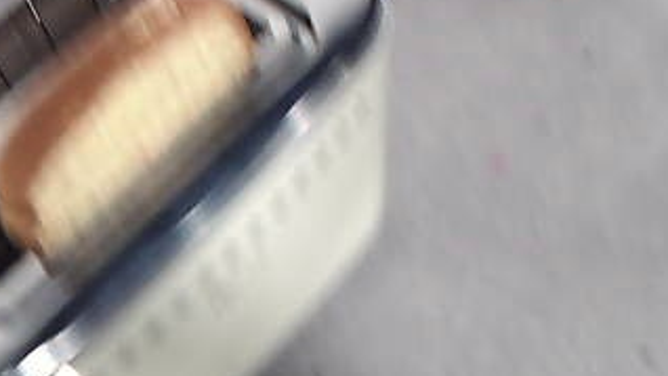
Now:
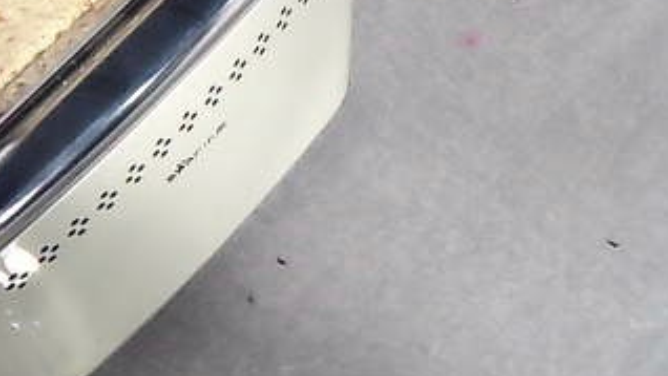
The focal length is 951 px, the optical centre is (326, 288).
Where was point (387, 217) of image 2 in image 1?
[421, 334]
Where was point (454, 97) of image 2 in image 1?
[484, 217]
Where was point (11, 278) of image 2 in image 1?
out of view
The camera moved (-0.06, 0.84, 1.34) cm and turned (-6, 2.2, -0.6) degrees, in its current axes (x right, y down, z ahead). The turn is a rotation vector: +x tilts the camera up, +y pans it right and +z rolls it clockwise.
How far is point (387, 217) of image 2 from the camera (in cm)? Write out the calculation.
In image 1: (421, 334)
Lens distortion: small
Corrected for the turn = (421, 334) rotated by (6, -2.2, 0.6) degrees = (384, 235)
Disparity in y = 235 - 217 = 18 px
Pixels from centre = 235 - 288 = -53 px
Depth = (focal length × move down - pixels from centre × move ahead) / disparity = (951 × 0.84 - (-53) × 1.34) / 18 = (798.84 - (-71.02)) / 18 = 869.86 / 18 = 48.3 cm
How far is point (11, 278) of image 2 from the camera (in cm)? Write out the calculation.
In image 1: out of view, so can't triangulate
Depth by eye ≈ 31.7 cm
